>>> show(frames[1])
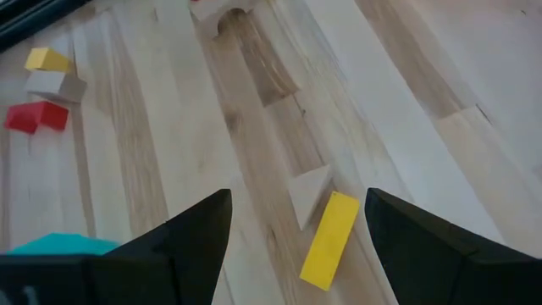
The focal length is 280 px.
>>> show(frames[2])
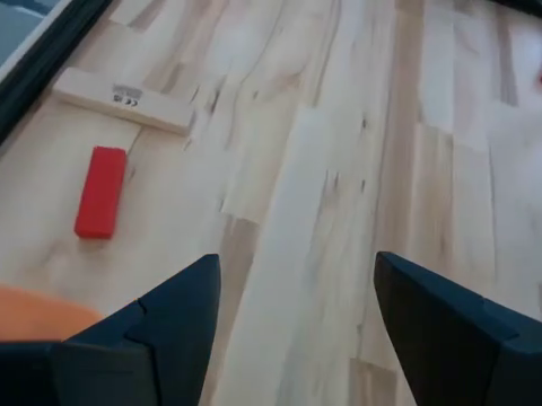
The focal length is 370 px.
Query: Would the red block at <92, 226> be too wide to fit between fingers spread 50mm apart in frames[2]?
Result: No.
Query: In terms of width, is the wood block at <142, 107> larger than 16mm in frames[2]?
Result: Yes.
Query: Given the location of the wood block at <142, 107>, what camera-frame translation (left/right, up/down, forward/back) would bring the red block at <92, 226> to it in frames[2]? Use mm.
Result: 18mm to the right, 104mm up, 57mm forward.
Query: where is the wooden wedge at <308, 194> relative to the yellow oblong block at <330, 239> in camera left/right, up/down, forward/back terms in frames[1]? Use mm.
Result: 17mm to the left, 36mm up, 2mm forward.
